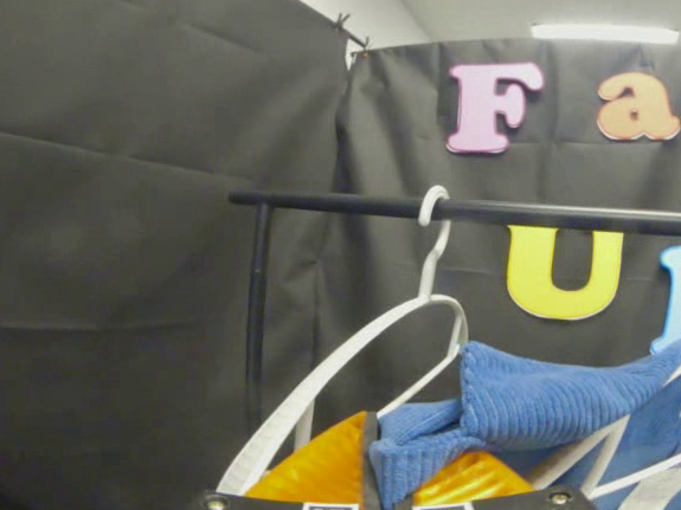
**Judging from the image, how far is the point at (97, 341) from the point at (307, 310) in meters? Reply in plain English.**
Taking depth into account, the point at (97, 341) and the point at (307, 310) are 0.582 m apart.

**Along the viewing direction, how far away is the point at (280, 266) in meters? Reply in plain English.**
The z-distance from the camera to the point at (280, 266) is 0.985 m.

**how far away is the point at (392, 220) from the camera in this shot
In meters, please. Reply in plain English.**
The z-distance from the camera to the point at (392, 220) is 1.022 m.

**Tell me how far it is between the point at (280, 266) and the point at (258, 250). In meters, please. Reply in plain English.**
In the real scene, the point at (280, 266) and the point at (258, 250) are separated by 0.568 m, point to point.

**what depth is the point at (629, 228) at
In meters, please. Reply in plain English.**
The camera is separated from the point at (629, 228) by 0.199 m.

**between the point at (139, 316) and the point at (258, 250) which is further from camera
Reply in plain English.**
Seen from the camera, of the point at (139, 316) and the point at (258, 250) the further one is the point at (139, 316).

**What's the as-the-crow-flies distance from the point at (139, 316) to the point at (392, 220) in meters? Reply in plain English.**
The straight-line distance between the point at (139, 316) and the point at (392, 220) is 0.698 m.

**Check which of the point at (307, 310) and the point at (97, 341) is farther from the camera. Reply in plain English.**
Between the point at (307, 310) and the point at (97, 341), the object deeper in the scene is the point at (307, 310).

